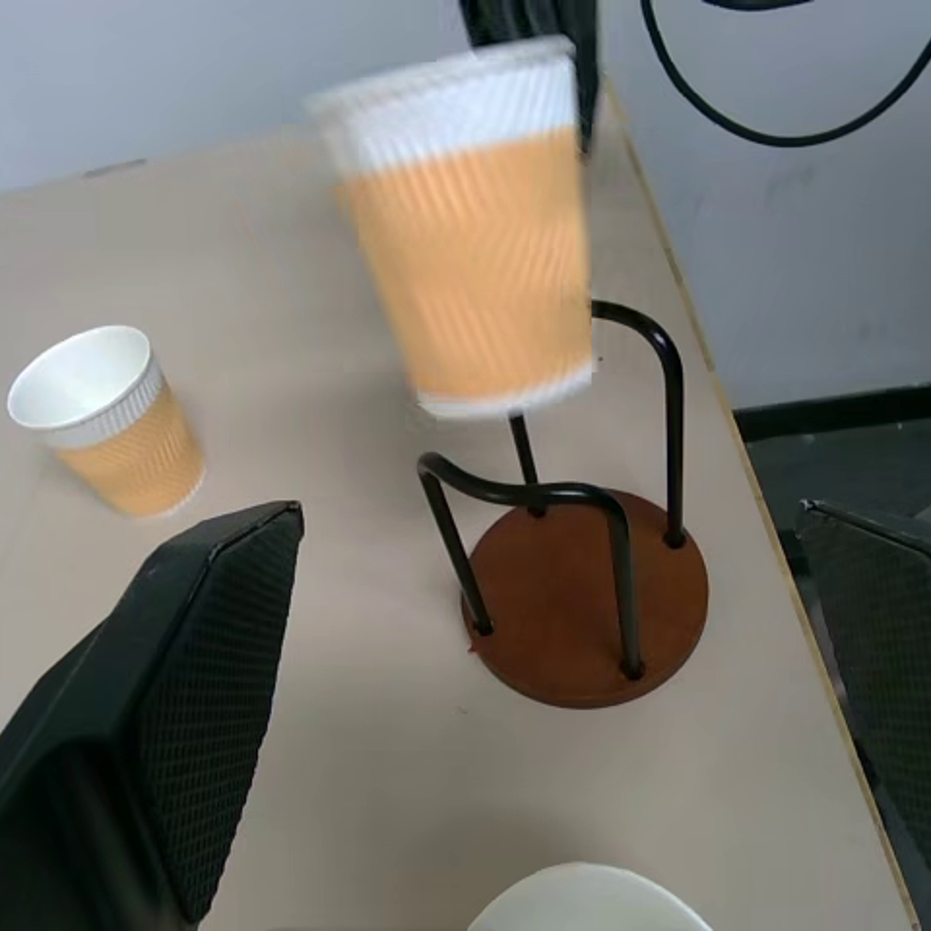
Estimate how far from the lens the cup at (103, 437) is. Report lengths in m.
approx. 0.354 m
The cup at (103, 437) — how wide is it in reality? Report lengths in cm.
approx. 5.9 cm
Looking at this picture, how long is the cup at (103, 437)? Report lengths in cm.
approx. 9.6 cm
